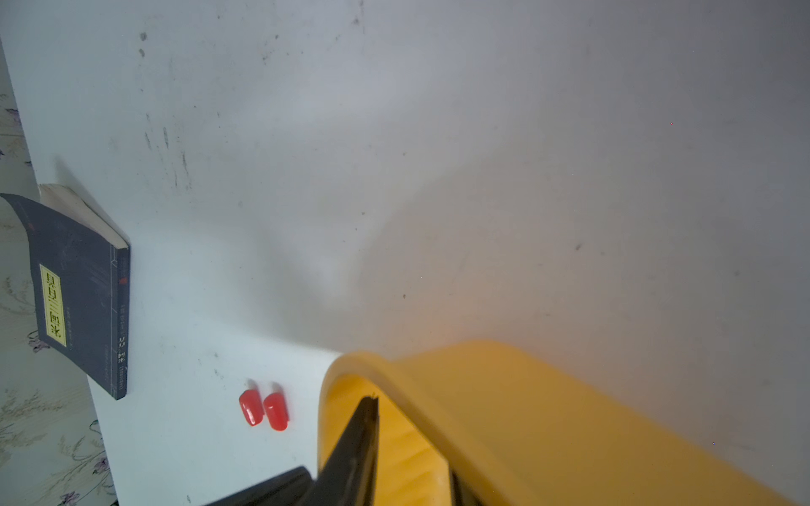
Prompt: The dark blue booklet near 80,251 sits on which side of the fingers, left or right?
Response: Left.

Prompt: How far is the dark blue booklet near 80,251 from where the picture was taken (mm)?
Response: 256 millimeters.

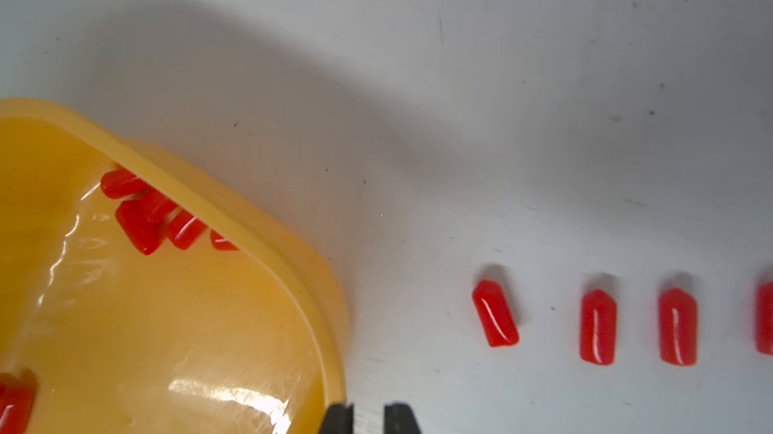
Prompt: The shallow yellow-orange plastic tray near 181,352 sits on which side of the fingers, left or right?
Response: Left.

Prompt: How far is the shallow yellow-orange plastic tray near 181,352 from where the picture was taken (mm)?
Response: 193 millimeters.

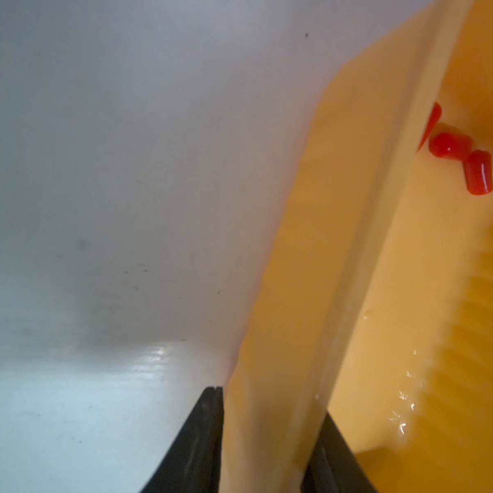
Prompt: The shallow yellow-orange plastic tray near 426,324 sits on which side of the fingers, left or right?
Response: Right.

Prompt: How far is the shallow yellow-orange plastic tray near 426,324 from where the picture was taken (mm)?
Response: 161 millimeters.

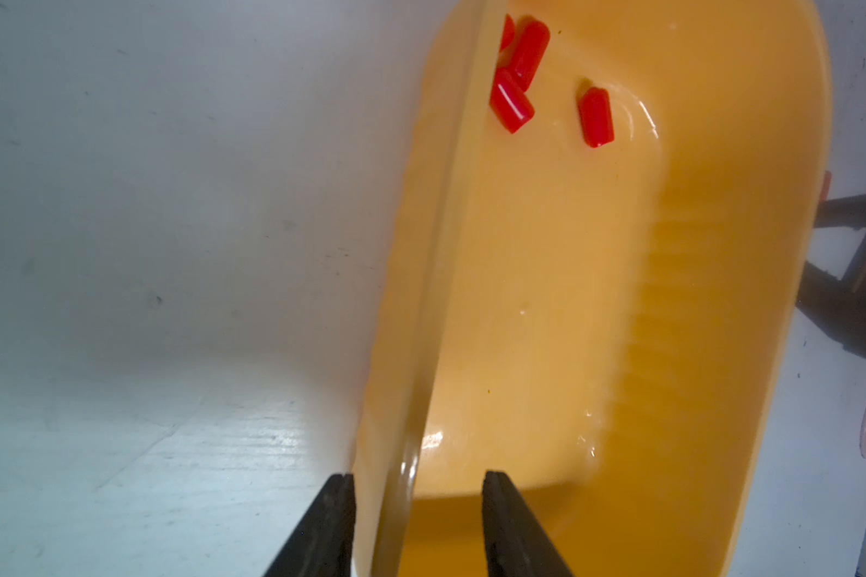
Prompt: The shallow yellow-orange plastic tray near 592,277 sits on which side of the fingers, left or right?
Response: Right.

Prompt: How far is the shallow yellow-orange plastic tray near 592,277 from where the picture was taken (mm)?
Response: 185 millimeters.

